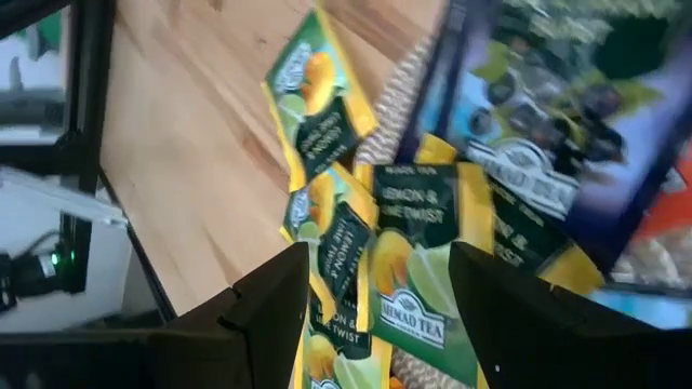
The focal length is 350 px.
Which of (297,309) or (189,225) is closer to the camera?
(297,309)

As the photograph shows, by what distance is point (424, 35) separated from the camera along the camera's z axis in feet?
0.464

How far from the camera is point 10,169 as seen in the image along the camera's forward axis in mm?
382

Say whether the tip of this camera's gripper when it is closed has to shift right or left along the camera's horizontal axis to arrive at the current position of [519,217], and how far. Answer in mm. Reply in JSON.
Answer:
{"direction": "right", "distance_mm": 42}

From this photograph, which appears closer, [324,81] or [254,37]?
[324,81]

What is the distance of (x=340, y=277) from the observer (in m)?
0.169

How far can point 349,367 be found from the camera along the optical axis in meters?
0.176

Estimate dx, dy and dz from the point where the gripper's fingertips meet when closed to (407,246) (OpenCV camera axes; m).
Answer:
(0.011, 0.002, 0.029)

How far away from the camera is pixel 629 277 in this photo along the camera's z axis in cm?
10.0

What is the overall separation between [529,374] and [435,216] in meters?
0.067

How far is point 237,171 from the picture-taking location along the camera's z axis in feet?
0.802

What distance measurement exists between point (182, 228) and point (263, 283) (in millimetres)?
272

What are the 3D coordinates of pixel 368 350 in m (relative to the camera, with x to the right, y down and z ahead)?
(0.008, 0.073, 0.165)

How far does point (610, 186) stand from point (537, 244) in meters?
0.026

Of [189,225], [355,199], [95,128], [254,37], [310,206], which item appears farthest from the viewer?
[95,128]

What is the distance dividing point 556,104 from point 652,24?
26 millimetres

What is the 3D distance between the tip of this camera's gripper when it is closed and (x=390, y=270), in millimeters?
39

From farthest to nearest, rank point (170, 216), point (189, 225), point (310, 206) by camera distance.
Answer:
point (170, 216)
point (189, 225)
point (310, 206)

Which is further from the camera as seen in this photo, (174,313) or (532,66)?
(174,313)

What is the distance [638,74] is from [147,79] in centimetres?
36.1

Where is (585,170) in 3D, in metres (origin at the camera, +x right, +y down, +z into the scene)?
(0.065, -0.007, 0.097)

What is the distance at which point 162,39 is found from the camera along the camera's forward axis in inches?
11.61

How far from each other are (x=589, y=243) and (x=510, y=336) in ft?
0.158

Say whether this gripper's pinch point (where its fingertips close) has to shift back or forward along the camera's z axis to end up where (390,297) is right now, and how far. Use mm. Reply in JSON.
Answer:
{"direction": "forward", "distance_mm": 37}

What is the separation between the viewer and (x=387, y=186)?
144 millimetres

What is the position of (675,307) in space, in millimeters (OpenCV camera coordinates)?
(87, 30, 94)

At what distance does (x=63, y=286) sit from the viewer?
0.552 meters
